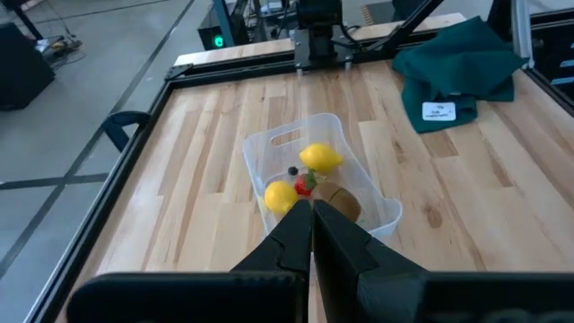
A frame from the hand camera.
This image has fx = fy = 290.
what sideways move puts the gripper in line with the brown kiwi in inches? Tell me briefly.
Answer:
Something like 1.4 inches to the right.
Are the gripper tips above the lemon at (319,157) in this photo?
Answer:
No.
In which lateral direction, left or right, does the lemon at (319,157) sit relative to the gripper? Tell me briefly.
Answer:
Right, no doubt.
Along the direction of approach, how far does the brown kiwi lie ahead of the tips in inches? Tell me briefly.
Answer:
Around 8.6 inches forward.
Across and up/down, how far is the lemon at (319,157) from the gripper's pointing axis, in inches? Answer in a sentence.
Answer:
Go 1.2 inches to the right and 2.9 inches down.
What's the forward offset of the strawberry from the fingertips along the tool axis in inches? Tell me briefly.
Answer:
9.8 inches.
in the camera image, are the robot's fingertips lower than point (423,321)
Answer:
No.
